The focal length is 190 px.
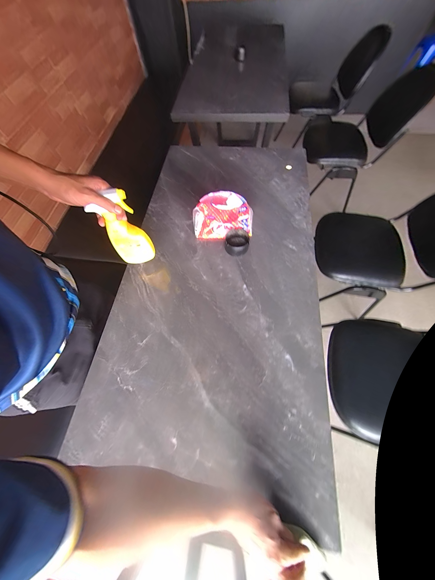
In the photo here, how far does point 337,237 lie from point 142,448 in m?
1.44

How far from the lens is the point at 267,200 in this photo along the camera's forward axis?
701 mm

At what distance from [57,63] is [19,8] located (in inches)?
7.24

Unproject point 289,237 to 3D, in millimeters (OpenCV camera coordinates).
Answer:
(244, -177, 630)

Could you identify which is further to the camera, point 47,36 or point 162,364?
point 47,36

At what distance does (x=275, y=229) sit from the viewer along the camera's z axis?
64.3 cm

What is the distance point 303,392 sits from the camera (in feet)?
1.47

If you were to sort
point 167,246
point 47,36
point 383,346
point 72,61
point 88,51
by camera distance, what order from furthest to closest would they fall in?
point 88,51 > point 72,61 > point 47,36 > point 383,346 > point 167,246

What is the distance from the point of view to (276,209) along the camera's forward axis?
2.238ft

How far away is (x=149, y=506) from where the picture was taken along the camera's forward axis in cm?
23.9

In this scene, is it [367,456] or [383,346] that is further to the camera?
[367,456]

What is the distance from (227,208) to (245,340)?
41.7 cm

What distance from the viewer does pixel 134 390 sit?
1.531 feet

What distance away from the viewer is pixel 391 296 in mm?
1463

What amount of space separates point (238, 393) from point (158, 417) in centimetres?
19.7

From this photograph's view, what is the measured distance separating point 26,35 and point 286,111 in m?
1.39

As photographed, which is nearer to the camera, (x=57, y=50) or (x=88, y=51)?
(x=57, y=50)

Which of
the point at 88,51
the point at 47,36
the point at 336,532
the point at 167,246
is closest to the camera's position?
the point at 336,532

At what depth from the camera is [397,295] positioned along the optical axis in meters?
1.43

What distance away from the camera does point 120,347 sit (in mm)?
508

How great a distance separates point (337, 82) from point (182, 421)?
2.52 meters

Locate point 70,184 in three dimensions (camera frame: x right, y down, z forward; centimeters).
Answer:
(-26.2, -18.8, 33.3)

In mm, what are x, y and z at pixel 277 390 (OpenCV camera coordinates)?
(145, 244, 453)
